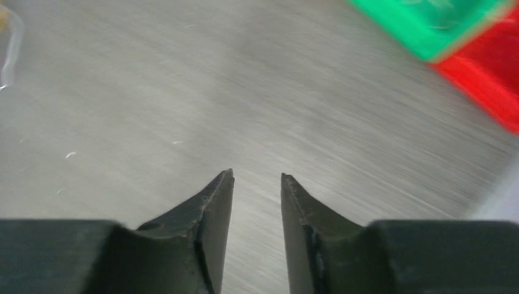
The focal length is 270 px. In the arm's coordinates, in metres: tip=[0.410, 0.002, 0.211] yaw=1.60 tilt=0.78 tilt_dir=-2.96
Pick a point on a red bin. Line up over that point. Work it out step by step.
Red bin: pixel (489, 67)
Spot straight below the gripper: (280, 143)
Gap right in the image ≈ 0.224 m
Gap up in the image ≈ 0.089 m
Image right, in the arm's axes = (cos(yaw), sin(yaw)) = (cos(1.60), sin(1.60)) = (-0.029, 1.000)
Image up, in the arm's axes = (-sin(yaw), cos(yaw)) = (-1.000, -0.029)
Move = gap right × image right + gap up × image up = 0.224 × (-0.029, 1.000) + 0.089 × (-1.000, -0.029) = (-0.095, 0.221) m
New position = tip + move = (0.410, 0.002) + (-0.095, 0.221) = (0.315, 0.223) m
Distance to move = √((-0.095)² + 0.221²) = 0.241 m
Lined up already (within 0.02 m)? 0.241 ≥ 0.02, so no
